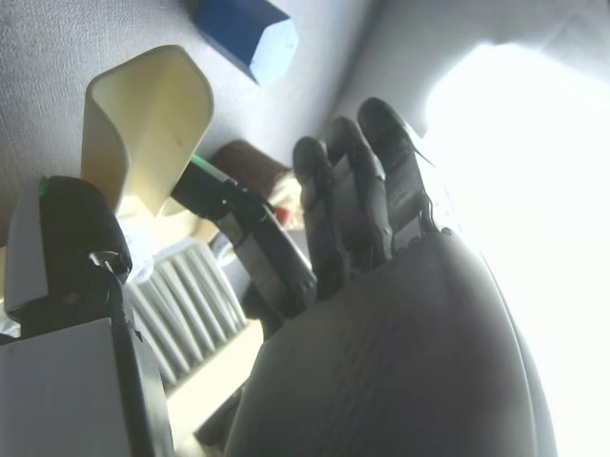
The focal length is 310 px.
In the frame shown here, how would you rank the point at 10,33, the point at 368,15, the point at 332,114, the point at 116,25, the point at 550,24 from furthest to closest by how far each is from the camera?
the point at 332,114, the point at 368,15, the point at 550,24, the point at 116,25, the point at 10,33

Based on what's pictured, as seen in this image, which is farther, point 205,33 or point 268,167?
point 268,167

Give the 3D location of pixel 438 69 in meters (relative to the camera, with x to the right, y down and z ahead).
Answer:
(0.092, -0.134, 0.245)

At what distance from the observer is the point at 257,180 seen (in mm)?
196

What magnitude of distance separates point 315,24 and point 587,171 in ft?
0.72

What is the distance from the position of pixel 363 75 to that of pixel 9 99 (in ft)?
0.82

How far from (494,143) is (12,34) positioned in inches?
11.05

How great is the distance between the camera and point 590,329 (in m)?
0.30

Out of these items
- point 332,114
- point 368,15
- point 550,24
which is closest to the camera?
point 550,24

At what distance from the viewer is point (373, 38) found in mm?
266

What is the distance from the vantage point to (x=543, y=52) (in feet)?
0.67

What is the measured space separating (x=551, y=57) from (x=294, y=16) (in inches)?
6.69

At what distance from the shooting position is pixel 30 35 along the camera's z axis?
0.303 feet

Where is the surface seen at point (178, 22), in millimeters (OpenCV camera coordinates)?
(-60, -90, 128)

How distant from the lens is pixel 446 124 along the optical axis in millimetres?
259

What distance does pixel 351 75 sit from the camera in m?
0.28

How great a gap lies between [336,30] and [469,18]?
3.80 inches

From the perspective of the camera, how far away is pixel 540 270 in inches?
11.50

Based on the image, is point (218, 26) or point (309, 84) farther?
point (309, 84)

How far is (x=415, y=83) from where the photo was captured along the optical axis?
259 millimetres

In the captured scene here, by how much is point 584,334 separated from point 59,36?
44.4 cm

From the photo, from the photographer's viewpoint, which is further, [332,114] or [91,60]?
[332,114]

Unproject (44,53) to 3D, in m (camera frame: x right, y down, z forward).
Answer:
(-0.092, -0.061, 0.099)
